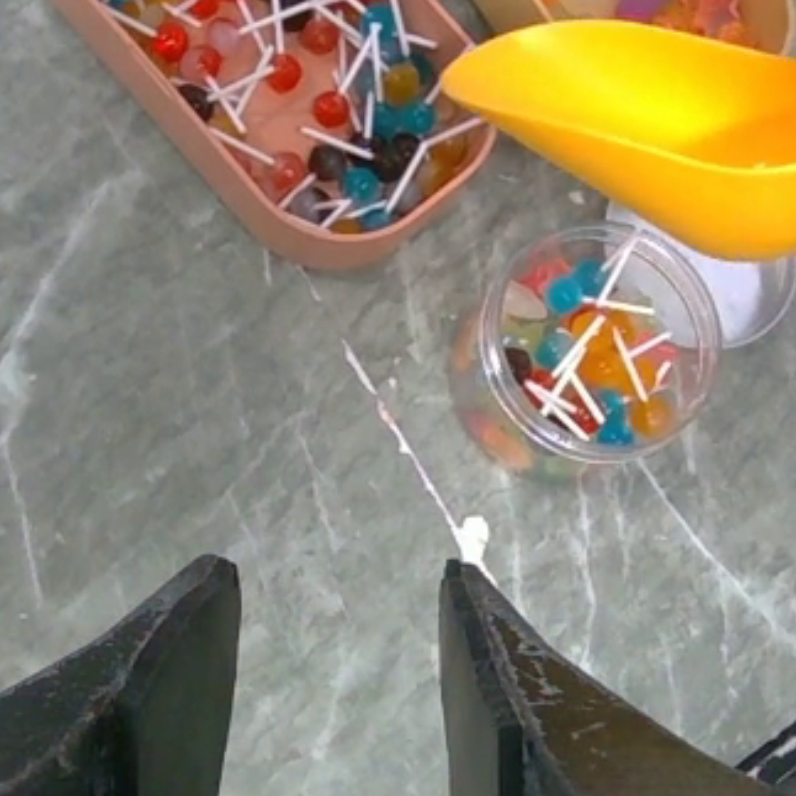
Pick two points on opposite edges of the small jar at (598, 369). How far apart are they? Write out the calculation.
True size ≈ 8.4 cm
Endpoints: (500, 271), (669, 440)
Size in the image = √((669 - 500)² + (440 - 271)²) = 239 px
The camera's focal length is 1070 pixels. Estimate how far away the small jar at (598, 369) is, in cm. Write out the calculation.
Distance from the camera = focal length × true size / size in the image = 1070 × 8.4 / 239 = 37.6 cm
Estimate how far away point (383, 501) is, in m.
0.397
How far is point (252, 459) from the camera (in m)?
0.390
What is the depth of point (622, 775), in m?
0.075
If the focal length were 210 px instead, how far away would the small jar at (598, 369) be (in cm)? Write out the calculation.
Distance from the camera = focal length × true size / size in the image = 210 × 8.4 / 239 = 7.4 cm
